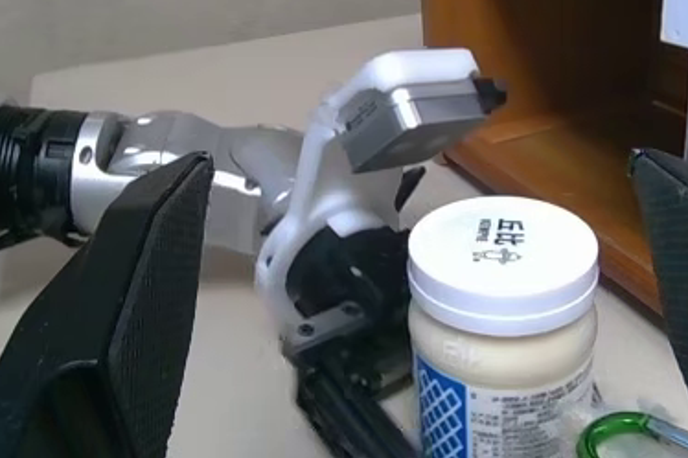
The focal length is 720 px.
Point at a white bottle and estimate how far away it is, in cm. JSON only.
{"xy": [503, 263], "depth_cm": 20.3}
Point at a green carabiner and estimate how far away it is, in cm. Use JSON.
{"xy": [607, 427], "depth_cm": 23.4}
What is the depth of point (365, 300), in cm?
25.0
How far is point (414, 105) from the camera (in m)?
0.225
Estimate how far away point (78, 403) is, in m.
0.069
